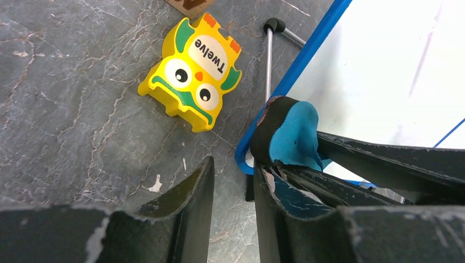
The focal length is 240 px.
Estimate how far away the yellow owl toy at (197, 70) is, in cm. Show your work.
Physical size: about 5.1 cm
Edges: (162, 50), (231, 90)
Size in pixels = sqrt((231 - 162)^2 + (90 - 50)^2) = 80 px
Distance from the camera = focal length * physical size / size in pixels = 240 * 5.1 / 80 = 15.3 cm
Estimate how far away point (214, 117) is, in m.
0.152
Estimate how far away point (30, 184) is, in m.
0.106
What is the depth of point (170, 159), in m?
0.150
